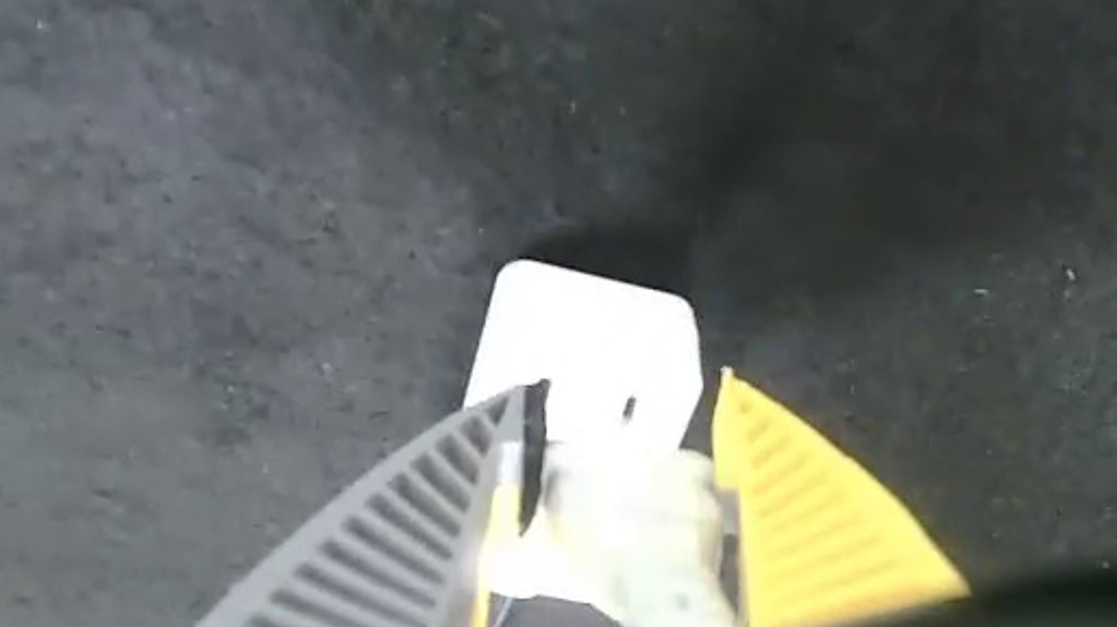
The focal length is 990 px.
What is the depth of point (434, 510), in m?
0.101
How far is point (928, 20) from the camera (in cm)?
12.7
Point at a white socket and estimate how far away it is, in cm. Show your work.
Location: (588, 334)
Endpoints: (481, 335), (701, 390)
Apparent span = √((701 - 481)² + (390 - 335)²) = 227 px
Real span ≈ 3.2 cm
Depth = focal length · real span / apparent span = 990 · 3.2 / 227 = 14.0 cm
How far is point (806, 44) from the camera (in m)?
0.129
